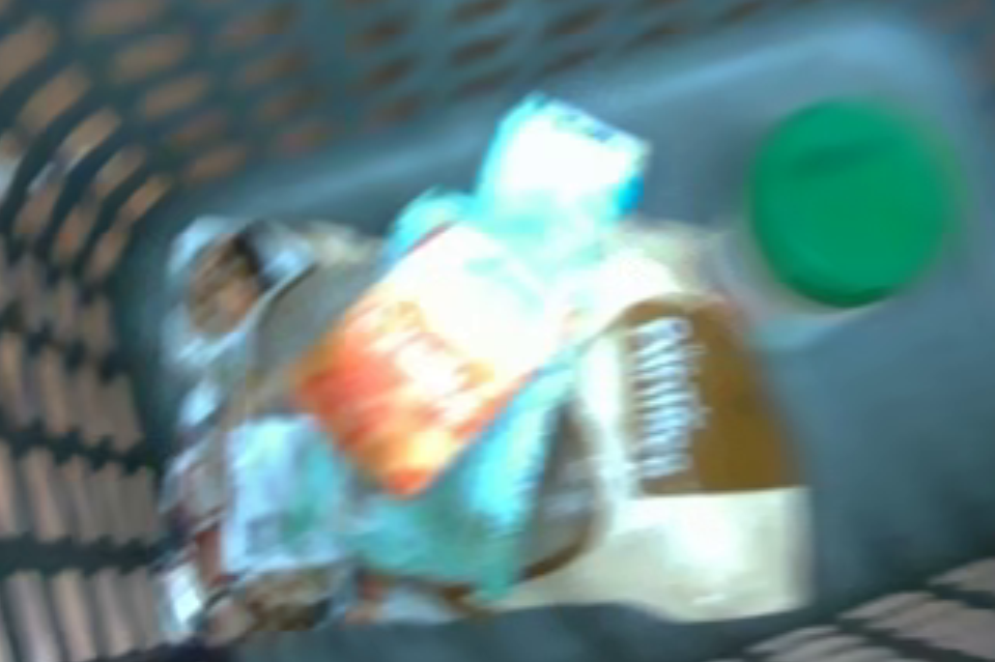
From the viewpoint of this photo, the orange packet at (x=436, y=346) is 0.325 m away.
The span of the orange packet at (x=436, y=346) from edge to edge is 0.057 m.
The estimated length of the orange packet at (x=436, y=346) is 0.084 m.
